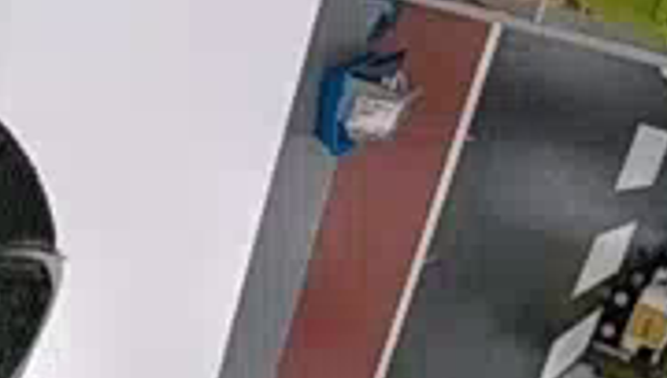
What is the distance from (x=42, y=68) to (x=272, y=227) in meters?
1.824

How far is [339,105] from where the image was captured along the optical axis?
2.079 meters

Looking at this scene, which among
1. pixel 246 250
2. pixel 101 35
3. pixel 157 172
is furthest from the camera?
pixel 246 250

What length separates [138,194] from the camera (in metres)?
0.422

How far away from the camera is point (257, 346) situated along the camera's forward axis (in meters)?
2.307

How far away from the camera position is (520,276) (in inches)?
186.79

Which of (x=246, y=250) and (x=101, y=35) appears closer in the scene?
(x=101, y=35)

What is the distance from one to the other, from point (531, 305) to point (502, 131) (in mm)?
2072

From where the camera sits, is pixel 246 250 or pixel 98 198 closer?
pixel 98 198

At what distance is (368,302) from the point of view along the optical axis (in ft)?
9.619

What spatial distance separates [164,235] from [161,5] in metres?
0.129

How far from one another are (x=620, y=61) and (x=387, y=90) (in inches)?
127.88

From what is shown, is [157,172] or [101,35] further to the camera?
[157,172]

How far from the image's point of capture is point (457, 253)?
11.912ft

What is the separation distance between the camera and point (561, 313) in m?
6.311

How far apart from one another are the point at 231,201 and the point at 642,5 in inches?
39.22

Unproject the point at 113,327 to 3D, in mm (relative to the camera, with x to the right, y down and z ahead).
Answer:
(-123, 78, 440)

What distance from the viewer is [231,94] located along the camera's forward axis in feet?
1.504

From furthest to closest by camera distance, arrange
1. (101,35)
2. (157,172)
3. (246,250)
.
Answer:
1. (246,250)
2. (157,172)
3. (101,35)

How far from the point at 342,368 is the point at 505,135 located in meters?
1.355

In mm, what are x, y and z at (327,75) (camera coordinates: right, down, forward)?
(-16, -287, 2103)

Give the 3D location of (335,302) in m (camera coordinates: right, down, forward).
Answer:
(0.005, 0.383, 2.675)

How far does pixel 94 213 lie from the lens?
1.313 ft
